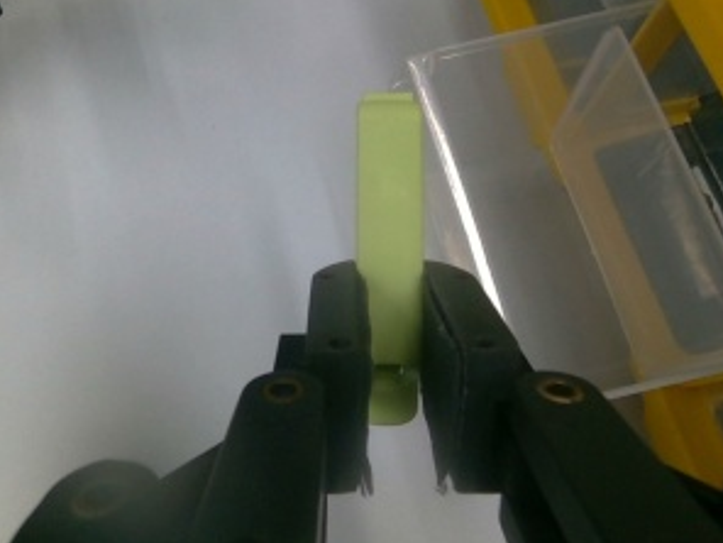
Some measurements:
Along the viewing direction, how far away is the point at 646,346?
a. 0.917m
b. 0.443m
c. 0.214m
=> c
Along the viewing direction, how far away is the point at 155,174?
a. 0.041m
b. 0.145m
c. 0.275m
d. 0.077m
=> c
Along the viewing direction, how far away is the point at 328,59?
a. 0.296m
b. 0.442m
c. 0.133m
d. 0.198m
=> a
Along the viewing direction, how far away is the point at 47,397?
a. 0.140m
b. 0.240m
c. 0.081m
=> b
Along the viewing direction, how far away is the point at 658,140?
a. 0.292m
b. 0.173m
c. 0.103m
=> b
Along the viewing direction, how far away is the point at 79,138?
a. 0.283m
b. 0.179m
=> a
